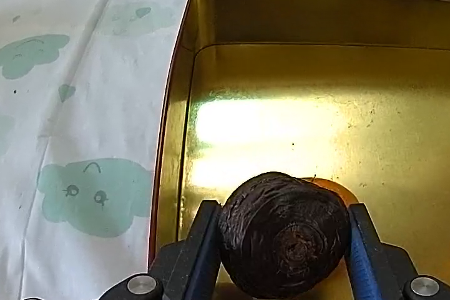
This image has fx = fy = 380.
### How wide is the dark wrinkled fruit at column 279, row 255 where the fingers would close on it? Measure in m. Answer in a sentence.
The physical width of the dark wrinkled fruit at column 279, row 255 comes out to 0.037 m.

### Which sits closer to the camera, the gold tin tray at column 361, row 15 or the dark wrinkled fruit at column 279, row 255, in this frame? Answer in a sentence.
Between the dark wrinkled fruit at column 279, row 255 and the gold tin tray at column 361, row 15, the nearer to the camera turns out to be the dark wrinkled fruit.

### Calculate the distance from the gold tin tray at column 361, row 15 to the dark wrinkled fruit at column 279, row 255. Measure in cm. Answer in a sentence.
A straight line from the gold tin tray at column 361, row 15 to the dark wrinkled fruit at column 279, row 255 would be 17.0 cm long.

